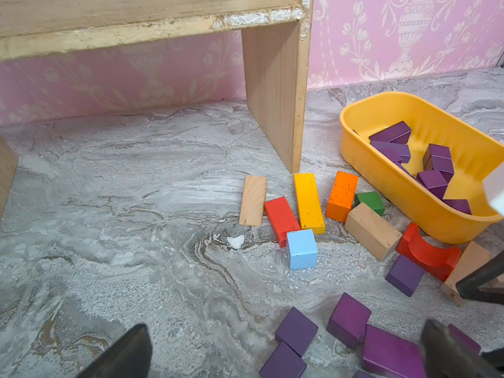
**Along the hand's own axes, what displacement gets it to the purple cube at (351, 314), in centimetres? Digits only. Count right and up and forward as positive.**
(5.9, -13.2, 11.1)

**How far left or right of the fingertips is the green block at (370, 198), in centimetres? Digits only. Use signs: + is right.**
11.2

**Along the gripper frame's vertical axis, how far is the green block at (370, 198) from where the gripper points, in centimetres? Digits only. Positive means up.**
-10.3

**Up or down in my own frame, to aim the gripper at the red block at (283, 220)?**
down

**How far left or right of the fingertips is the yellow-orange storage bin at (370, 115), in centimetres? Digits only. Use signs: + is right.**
14.2

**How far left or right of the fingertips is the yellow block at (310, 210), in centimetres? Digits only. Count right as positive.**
3.0

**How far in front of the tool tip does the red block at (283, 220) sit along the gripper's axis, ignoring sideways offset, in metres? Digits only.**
0.219

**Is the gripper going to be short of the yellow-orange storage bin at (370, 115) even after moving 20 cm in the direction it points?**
Yep.

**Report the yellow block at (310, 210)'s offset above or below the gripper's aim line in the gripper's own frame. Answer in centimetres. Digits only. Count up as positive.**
-10.6

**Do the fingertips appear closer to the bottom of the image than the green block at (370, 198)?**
Yep.

